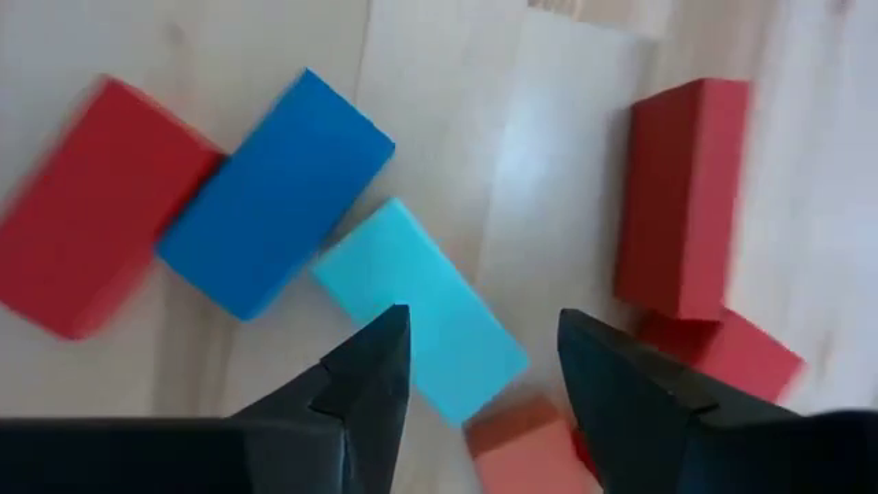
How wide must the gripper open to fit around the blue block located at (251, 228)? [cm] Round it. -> approximately 3 centimetres
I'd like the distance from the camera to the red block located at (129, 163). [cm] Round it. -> approximately 11 centimetres
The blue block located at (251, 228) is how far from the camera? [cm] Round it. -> approximately 11 centimetres
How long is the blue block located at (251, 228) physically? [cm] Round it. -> approximately 6 centimetres
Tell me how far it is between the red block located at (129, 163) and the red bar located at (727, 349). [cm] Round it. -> approximately 16 centimetres
